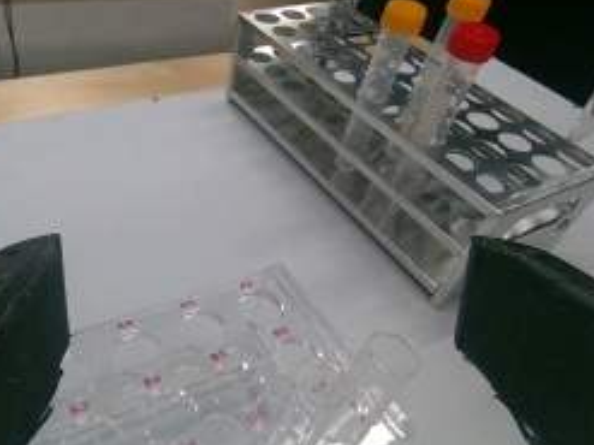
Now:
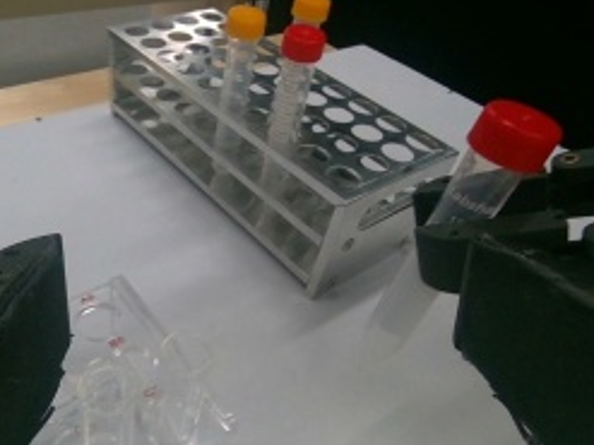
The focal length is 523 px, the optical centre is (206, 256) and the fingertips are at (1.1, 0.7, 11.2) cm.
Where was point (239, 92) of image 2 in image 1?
[380, 88]
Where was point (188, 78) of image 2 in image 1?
[322, 69]
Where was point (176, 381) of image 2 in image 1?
[348, 379]
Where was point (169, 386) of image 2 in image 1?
[339, 383]
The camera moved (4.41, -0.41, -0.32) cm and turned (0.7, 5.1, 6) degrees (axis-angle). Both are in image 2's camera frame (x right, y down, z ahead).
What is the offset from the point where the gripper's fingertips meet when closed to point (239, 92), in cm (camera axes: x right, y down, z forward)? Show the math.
Same point in image 1: (380, 88)
Lens distortion: small
With the camera's turn undone = (380, 88) rotated by (-0.7, -5.1, -6) degrees = (312, 84)
Disparity in x = 312 - 239 = 73 px
Pixels from centre = 312 - 206 = 106 px
Depth = (focal length · move right - pixels from centre · move ahead) / disparity = (523 · 4.41 - 106 · (-0.32)) / 73 = (2306.43 - (-33.92)) / 73 = 2340.35 / 73 = 32.1 cm
Right of the camera = (x - centre x) · depth / focal length = (239 - 206) · 32.1 / 523 = 2.0 cm
Down from the camera = (y - centre y) · depth / focal length = (92 - 256) · 32.1 / 523 = -10.1 cm
From the fingertips = (right, down, depth) - fingertips = (2.0, -10.1, 32.1) - (1.1, 0.7, 11.2) = (0.9, -10.8, 20.9) cm
Is that point where the fingertips would close? no
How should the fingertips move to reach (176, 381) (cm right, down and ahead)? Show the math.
Same point in image 1: (348, 379)
Lens distortion: small
With the camera's turn undone = (348, 379) rotated by (-0.7, -5.1, -6) degrees = (312, 370)
Disparity in x = 312 - 176 = 136 px
Pixels from centre = 312 - 206 = 106 px
Depth = (focal length · move right - pixels from centre · move ahead) / disparity = (523 · 4.41 - 106 · (-0.32)) / 136 = (2306.43 - (-33.92)) / 136 = 2340.35 / 136 = 17.2 cm
Right of the camera = (x - centre x) · depth / focal length = (176 - 206) · 17.2 / 523 = -1.0 cm
Down from the camera = (y - centre y) · depth / focal length = (381 - 256) · 17.2 / 523 = 4.1 cm
From the fingertips = (right, down, depth) - fingertips = (-1.0, 4.1, 17.2) - (1.1, 0.7, 11.2) = (-2.1, 3.4, 6.0) cm
Is that point where the fingertips would close? no
